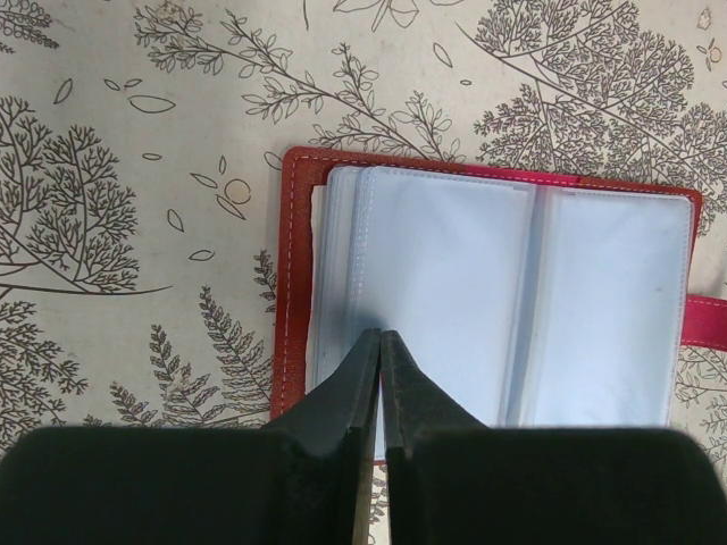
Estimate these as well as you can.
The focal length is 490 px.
### Where along the depth axis is the spot at (267, 150), counting from the camera? Reply in plain English.
The camera's distance to the spot at (267, 150) comes out to 145 mm.

### Q: distance between the spot at (50, 58) and the spot at (424, 346)? Reply in plain English.
From the spot at (50, 58) to the spot at (424, 346) it is 129 mm.

### depth from camera for the spot at (63, 60)
Reply in plain English.
Measured from the camera, the spot at (63, 60) is 129 mm away.

### Any idea how far the spot at (282, 210) is from the spot at (277, 219)? Reply in plain English.
The 3D distance between the spot at (282, 210) and the spot at (277, 219) comes to 3 mm.

### For this image, determine the depth of the spot at (424, 346). Reply in plain English.
The z-distance from the camera to the spot at (424, 346) is 155 mm.

